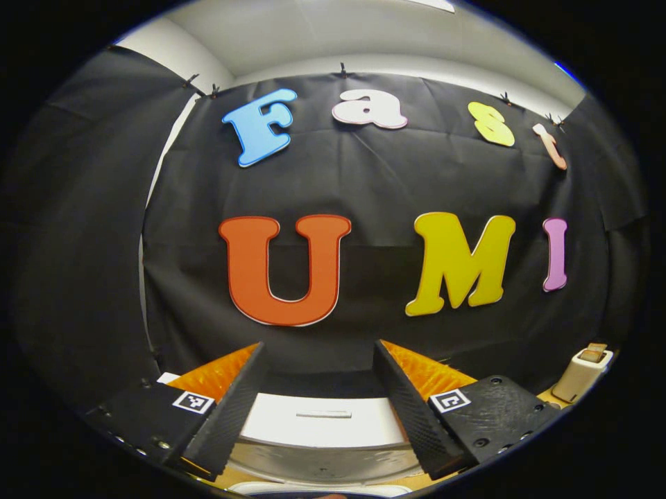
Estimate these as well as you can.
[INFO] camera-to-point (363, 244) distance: 513 millimeters
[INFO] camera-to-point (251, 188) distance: 543 millimeters
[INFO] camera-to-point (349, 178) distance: 535 millimeters
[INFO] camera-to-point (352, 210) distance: 523 millimeters
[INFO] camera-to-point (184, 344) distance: 475 millimeters
